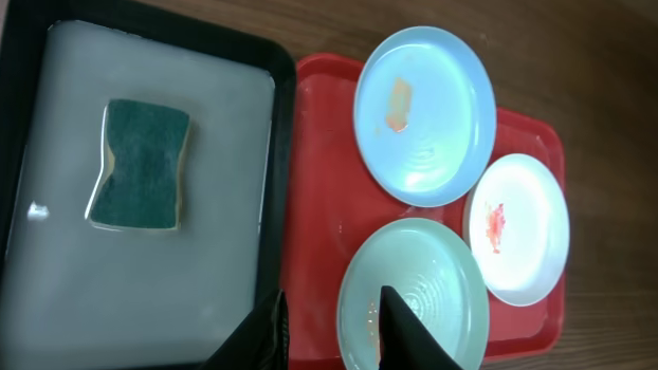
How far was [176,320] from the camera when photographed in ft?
0.883

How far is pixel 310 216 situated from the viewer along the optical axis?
1.058ft

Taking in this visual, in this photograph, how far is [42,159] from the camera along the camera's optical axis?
0.794 ft

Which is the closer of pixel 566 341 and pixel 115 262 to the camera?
pixel 115 262

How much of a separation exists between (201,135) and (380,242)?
193mm

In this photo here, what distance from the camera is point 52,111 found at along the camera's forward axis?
0.246 metres

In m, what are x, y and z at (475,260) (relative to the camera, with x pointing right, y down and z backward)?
(0.161, 0.083, -0.375)

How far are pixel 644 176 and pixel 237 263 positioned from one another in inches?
27.22

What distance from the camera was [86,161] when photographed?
0.830ft

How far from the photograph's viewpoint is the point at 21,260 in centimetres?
23.3

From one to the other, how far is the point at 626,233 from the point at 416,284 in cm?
43.5

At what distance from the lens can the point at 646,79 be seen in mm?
610

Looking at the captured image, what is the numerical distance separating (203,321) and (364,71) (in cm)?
26.1

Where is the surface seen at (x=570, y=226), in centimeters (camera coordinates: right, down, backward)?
(34.8, 6.0, -48.5)

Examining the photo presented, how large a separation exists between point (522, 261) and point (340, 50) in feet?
1.123

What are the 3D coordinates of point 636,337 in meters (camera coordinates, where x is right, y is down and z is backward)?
(0.486, 0.242, -0.532)

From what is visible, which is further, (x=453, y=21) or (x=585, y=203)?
(x=585, y=203)

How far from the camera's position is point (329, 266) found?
32.7cm

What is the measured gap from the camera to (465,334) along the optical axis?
14.41 inches

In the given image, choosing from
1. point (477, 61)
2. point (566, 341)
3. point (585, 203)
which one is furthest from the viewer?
point (585, 203)

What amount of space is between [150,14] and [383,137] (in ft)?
0.750

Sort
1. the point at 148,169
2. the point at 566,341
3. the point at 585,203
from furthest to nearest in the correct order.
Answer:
the point at 585,203 → the point at 566,341 → the point at 148,169
